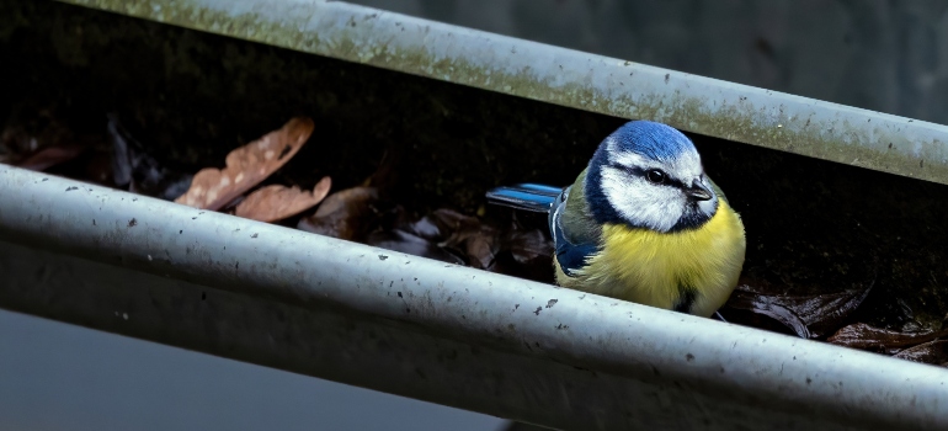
camera distance: the blue tit bird less than point (280, 322)? (Y/N)
Answer:
N
Based on this photo, what's the distance between the blue tit bird located at (640, 224) and point (352, 168)?
Answer:
Around 0.146 m, point to point.
Distance of point (488, 358) from the lens?
Answer:
0.512 m.
Please estimate how far point (416, 299) lies from point (488, 358).
Answer:
Straight line: 0.027 m.
Quick sanity check: point (352, 168) more than 1.5 m out from the camera? (Y/N)
Answer:
N
I want to know how far point (416, 299) is from the camera.
Answer:
Somewhere near 0.506 m.
